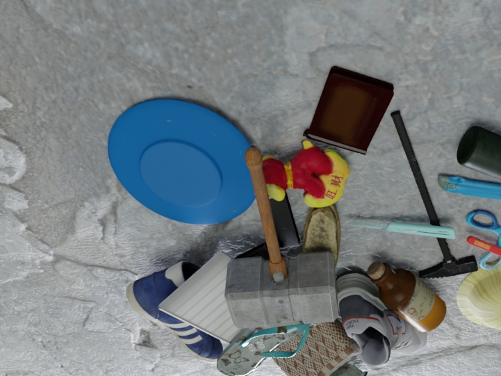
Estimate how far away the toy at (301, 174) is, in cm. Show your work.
Endpoints: (263, 172), (350, 172)
True size ≈ 12.1 cm
Size in pixels = 350 − 263 = 87 px
Focal length ≈ 640 px
Distance = focal length × true size ÷ size in pixels = 640 × 12.1 ÷ 87 = 89.0 cm
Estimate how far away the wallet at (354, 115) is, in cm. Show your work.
Endpoints: (365, 74), (335, 146)
True size ≈ 10.3 cm
Size in pixels = √((365 − 335)² + (146 − 74)²) = 78 px
Distance = focal length × true size ÷ size in pixels = 640 × 10.3 ÷ 78 = 84.5 cm
